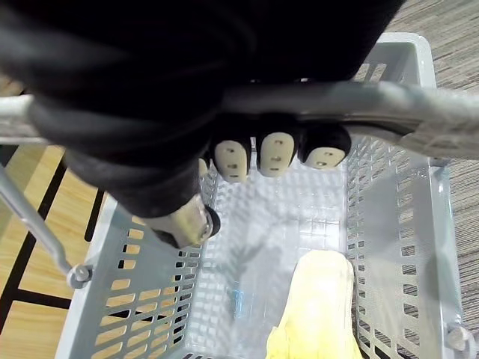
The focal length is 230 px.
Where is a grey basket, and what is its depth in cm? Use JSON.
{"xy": [206, 302], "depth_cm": 32.5}
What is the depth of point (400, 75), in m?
0.187
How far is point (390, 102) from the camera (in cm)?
6.9
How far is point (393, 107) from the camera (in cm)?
6.9
